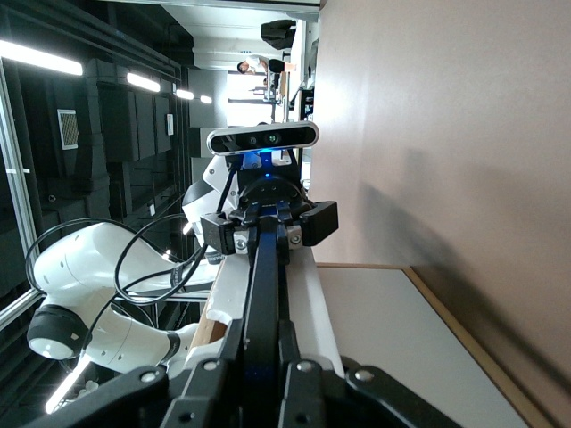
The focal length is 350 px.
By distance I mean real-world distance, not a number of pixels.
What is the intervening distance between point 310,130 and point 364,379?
25.8cm

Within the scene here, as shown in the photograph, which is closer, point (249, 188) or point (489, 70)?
point (489, 70)

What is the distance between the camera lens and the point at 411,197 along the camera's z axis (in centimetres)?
38.7

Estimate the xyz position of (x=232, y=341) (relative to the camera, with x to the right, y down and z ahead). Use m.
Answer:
(-0.022, 0.050, 0.137)

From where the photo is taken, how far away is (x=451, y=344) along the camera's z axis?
23.9 centimetres

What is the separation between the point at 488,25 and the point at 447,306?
226mm

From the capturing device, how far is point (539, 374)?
0.196 metres

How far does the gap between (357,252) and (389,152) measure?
0.218m

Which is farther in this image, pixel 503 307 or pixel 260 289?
pixel 503 307

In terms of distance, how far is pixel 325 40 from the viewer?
1.086 meters

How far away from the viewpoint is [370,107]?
55.9 centimetres

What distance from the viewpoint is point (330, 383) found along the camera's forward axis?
0.380 ft

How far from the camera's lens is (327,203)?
12.10 inches

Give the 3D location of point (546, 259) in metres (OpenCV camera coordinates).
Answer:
(0.146, 0.025, 0.193)

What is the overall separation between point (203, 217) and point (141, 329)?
59.0cm

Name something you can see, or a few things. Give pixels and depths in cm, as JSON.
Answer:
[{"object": "black bar", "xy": [264, 294], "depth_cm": 16.9}]

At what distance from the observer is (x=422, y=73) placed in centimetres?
36.8

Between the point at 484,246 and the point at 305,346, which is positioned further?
the point at 484,246
